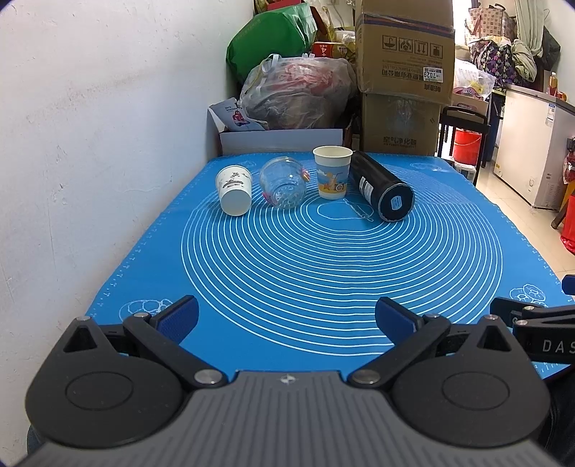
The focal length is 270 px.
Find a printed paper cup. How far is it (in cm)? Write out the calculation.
Location: (331, 171)
Opposite edges: (317, 172), (348, 172)
Size in the image = 348 - 317 = 31 px
Real size: about 5.5 cm
Depth = focal length * real size / size in the image = 270 * 5.5 / 31 = 47.9 cm
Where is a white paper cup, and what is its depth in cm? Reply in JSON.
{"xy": [234, 189], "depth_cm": 41.2}
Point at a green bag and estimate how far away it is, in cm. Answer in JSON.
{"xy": [270, 36], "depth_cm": 68.5}
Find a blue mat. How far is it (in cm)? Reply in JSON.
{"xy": [323, 259], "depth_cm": 34.0}
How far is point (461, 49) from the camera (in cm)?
168.5
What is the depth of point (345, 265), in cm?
32.7
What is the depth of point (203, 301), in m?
0.287
